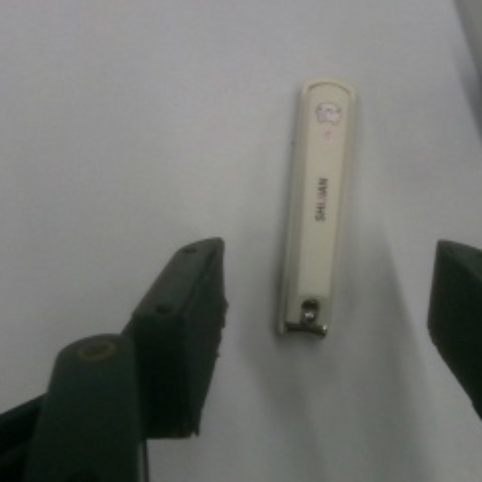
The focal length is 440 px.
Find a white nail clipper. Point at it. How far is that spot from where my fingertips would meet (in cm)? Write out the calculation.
Where the fingertips would meet: pixel (322, 266), depth ≈ 11.2 cm
White nail clipper: pixel (326, 115), depth ≈ 12.3 cm
Ahead = object depth - fingertip depth = 12.3 - 11.2 = 1.1 cm
Right of the fingertips ≈ 0.2 cm
Down from the fingertips ≈ -4.2 cm
Total distance = sqrt(ahead^2 + right^2 + down^2) = sqrt(1.1^2 + 0.2^2 + (-4.2)^2) = 4.3 cm
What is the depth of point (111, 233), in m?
0.120
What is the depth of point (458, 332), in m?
0.085
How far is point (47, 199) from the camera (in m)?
0.119
